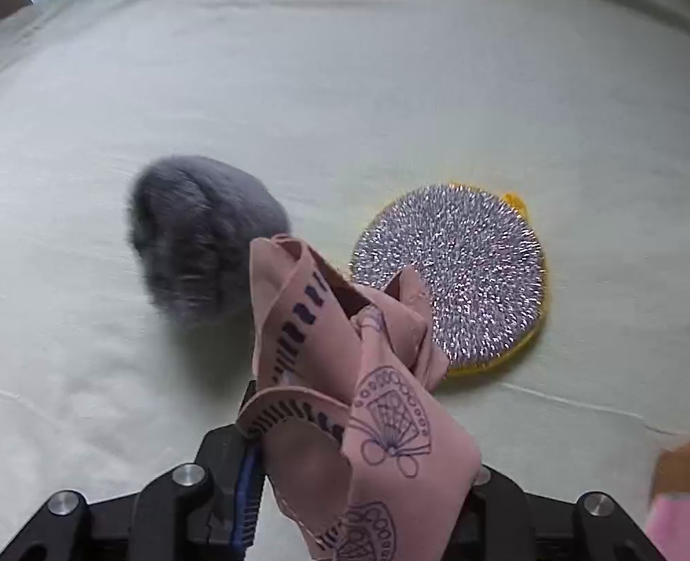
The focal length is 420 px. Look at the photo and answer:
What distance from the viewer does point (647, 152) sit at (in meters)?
0.217

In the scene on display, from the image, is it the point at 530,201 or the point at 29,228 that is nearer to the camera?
the point at 530,201

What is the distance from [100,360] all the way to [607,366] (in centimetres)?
27.0

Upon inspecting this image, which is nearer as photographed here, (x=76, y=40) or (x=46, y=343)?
(x=46, y=343)

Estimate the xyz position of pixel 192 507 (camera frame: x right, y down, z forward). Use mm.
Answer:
(-29, 44, 70)

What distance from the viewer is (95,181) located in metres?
0.266

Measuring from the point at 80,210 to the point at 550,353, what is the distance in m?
0.309

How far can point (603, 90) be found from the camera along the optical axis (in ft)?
0.789

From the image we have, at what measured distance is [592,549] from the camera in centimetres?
5.5

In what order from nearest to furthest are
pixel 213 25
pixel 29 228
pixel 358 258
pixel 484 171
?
pixel 358 258, pixel 484 171, pixel 29 228, pixel 213 25

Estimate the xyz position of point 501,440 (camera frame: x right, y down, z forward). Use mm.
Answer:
(71, 71, 170)

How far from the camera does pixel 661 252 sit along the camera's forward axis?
7.50 inches

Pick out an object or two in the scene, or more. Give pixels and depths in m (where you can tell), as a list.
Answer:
- grey pompom (203, 252): 0.171 m
- pink printed cloth (368, 438)

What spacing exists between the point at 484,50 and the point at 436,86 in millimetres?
59

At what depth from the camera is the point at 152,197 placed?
0.544 feet

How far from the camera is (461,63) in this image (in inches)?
10.41

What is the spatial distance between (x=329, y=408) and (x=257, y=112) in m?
0.241

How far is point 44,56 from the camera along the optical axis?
1.270ft
